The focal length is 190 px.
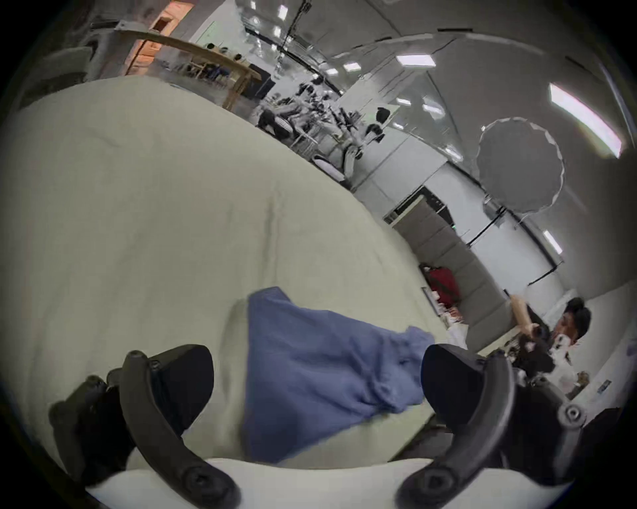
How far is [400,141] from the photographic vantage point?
2.991m

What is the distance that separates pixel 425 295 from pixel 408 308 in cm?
37.6

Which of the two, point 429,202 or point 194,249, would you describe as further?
point 429,202

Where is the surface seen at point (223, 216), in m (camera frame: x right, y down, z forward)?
(-0.126, -0.051, 0.227)

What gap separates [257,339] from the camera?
0.497 feet

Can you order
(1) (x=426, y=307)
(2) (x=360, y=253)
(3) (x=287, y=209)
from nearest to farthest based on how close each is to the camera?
(3) (x=287, y=209) → (2) (x=360, y=253) → (1) (x=426, y=307)

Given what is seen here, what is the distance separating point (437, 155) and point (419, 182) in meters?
0.615

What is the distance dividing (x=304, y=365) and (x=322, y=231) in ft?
0.984

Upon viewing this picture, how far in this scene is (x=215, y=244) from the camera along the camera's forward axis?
0.190 metres

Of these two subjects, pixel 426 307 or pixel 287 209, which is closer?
pixel 287 209

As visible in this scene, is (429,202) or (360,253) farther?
(429,202)

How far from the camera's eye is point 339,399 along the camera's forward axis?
15.2 centimetres

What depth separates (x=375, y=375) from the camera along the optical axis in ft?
0.669

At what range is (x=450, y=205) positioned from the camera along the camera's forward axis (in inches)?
230.51

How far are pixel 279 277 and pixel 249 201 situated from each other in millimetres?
148

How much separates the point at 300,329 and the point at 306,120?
200.14 inches

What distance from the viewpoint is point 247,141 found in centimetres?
51.2

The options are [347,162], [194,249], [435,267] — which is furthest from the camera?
[347,162]

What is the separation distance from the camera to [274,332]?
166 mm

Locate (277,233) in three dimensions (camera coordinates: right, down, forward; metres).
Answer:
(-0.064, -0.033, 0.289)

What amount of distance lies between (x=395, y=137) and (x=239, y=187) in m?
3.999

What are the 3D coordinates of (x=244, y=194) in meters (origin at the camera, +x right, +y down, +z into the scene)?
(-0.128, -0.105, 0.298)

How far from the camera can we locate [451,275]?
92.5cm
